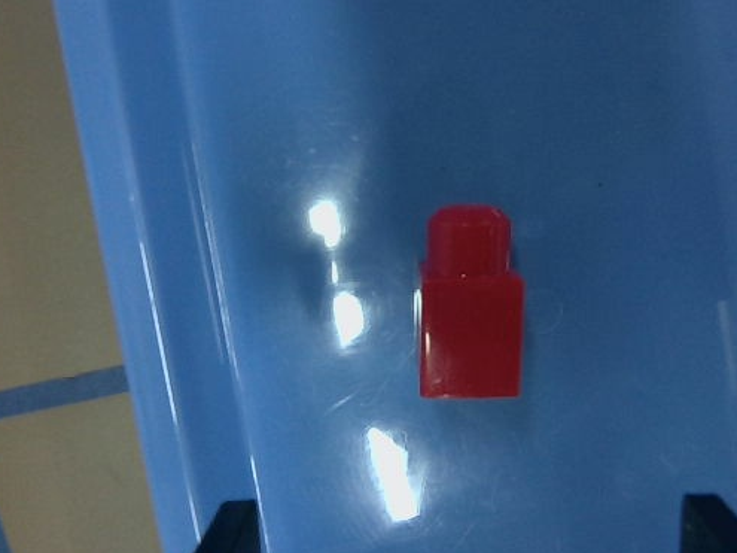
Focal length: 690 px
- Sideways and up-down adjustment to point the claw at the red block? [centimeters] Answer in a sentence.
- In the plane at right angles to the fingers, the tool must move to align with the red block by 0.6 centimetres to the right and 4.2 centimetres up.
- How far forward must the end effector still travel before its fingertips come level with the red block? [centimeters] Answer in a sentence.
- In the pointing direction, the distance still to close between the jaws and the red block is 5.4 centimetres.
